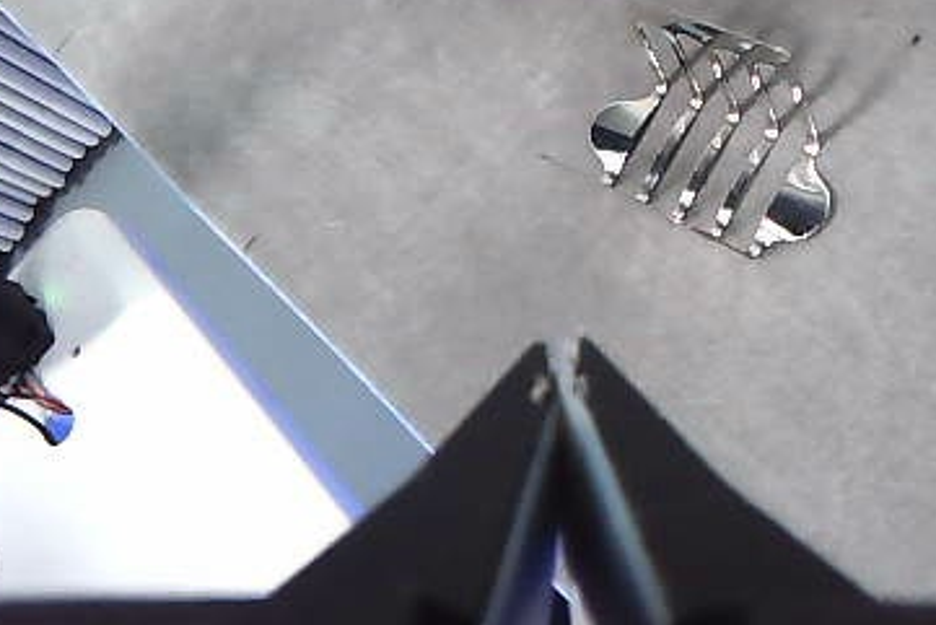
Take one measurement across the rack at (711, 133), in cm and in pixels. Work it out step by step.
Actual size ≈ 8.6 cm
Edges: (686, 223), (769, 41)
Size in pixels = √((769 - 686)² + (223 - 41)²) = 200 px
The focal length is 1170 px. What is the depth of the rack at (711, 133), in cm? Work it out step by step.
Distance from the camera = focal length × actual size / size in pixels = 1170 × 8.6 / 200 = 50.3 cm
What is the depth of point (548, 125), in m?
0.530
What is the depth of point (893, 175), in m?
0.451
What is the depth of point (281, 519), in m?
0.512
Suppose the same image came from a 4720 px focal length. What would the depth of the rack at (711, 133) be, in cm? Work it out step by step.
Distance from the camera = focal length × actual size / size in pixels = 4720 × 8.6 / 200 = 203.0 cm
